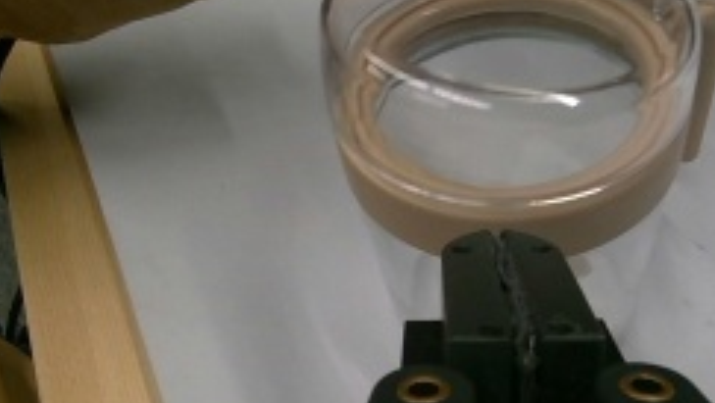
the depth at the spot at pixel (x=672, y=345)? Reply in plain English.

About 7.3 in from the camera.

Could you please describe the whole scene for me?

A clear, round container with a beige band sits on a white surface, just beyond the closed black jaws of a gripper. A light wooden edge runs along the left side. Something brownish is partly visible in the upper left corner.

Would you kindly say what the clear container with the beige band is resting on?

It is resting on a white surface.

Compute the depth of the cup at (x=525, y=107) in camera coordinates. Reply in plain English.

The depth is 5.0 in.

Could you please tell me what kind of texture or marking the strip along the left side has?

A light wood grain.

